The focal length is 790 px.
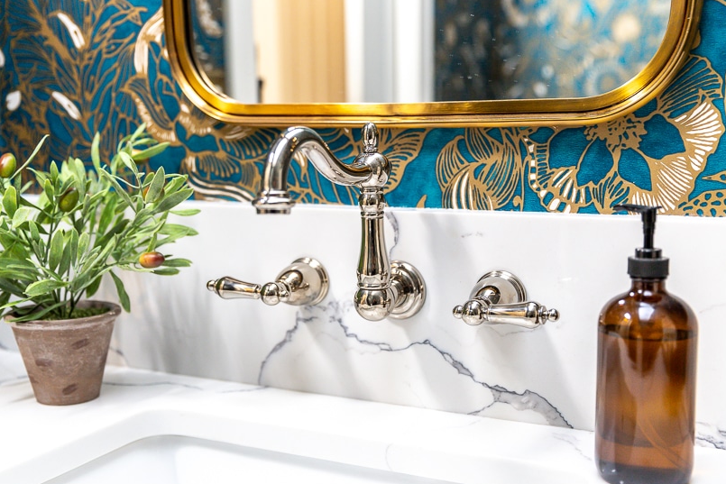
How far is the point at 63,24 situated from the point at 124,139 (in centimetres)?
22

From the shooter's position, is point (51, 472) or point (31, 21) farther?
point (31, 21)

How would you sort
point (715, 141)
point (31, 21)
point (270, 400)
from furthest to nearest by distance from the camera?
point (31, 21), point (270, 400), point (715, 141)

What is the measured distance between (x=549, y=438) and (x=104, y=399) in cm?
54

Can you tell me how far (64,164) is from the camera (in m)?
1.01

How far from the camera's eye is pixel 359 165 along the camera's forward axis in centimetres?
82

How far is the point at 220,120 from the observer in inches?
40.3

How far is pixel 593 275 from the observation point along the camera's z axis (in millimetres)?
836

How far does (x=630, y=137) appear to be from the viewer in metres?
0.83

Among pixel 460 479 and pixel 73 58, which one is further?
pixel 73 58

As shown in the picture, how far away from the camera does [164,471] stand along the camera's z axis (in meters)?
0.94

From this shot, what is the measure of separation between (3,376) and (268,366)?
386 millimetres

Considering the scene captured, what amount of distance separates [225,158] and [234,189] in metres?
0.04

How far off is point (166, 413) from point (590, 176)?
56 centimetres

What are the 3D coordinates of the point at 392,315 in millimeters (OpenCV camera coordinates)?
(35, 88, 936)

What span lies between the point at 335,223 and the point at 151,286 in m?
0.30

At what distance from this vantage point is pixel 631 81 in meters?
0.81

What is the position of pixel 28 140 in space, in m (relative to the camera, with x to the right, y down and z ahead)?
(-0.51, -0.15, 1.19)

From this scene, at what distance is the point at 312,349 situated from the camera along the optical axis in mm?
997

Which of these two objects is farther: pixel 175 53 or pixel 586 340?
pixel 175 53

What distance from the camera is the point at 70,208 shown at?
96cm

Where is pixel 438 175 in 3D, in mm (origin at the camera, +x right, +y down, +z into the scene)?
(88, -78, 924)

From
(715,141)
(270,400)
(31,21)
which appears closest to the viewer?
(715,141)
